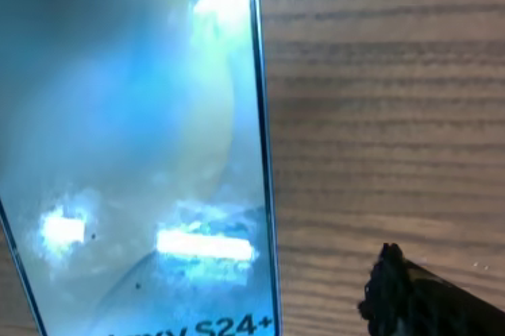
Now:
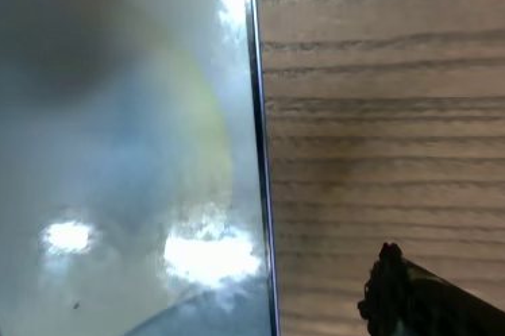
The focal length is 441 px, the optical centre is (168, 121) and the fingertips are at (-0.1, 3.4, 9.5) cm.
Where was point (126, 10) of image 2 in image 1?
out of view
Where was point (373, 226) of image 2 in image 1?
[360, 163]
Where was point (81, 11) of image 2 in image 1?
out of view
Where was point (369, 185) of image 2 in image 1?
[356, 123]
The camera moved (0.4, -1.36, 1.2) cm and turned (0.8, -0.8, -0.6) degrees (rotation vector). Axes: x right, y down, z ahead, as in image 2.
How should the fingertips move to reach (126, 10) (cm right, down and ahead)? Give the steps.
Same point in image 1: out of view, so can't triangulate
Depth: about 8.8 cm
Right of the camera = (x - centre x) * depth / focal length = (126 - 168) * 8.8 / 441 = -0.8 cm
Down from the camera = (y - centre y) * depth / focal length = (10 - 121) * 8.8 / 441 = -2.2 cm
From the fingertips = (right, down, depth) - fingertips = (-0.8, -2.2, 8.8) - (-0.1, 3.4, 9.5) = (-0.7, -5.6, -0.7) cm
Would closing now pinch that exact spot? no
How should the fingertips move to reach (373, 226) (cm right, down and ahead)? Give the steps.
Same point in image 1: (360, 163)
Lens distortion: small
With the camera's turn undone = (360, 163) rotated by (-0.8, 0.8, 0.6) degrees = (367, 172)
Parallax in y = 172 - 226 = -54 px
Pixels from centre = 172 - 121 = 51 px
Depth = (focal length * move down - pixels from centre * move ahead) / parallax = (441 * (-1.36) - 51 * 1.2) / (-54) = (-599.76 - 61.2) / (-54) = -660.96 / (-54) = 12.2 cm
Right of the camera = (x - centre x) * depth / focal length = (373 - 168) * 12.2 / 441 = 5.7 cm
Down from the camera = (y - centre y) * depth / focal length = (226 - 121) * 12.2 / 441 = 2.9 cm
From the fingertips = (right, down, depth) - fingertips = (5.7, 2.9, 12.2) - (-0.1, 3.4, 9.5) = (5.8, -0.5, 2.7) cm
Would closing now pinch that exact spot? no
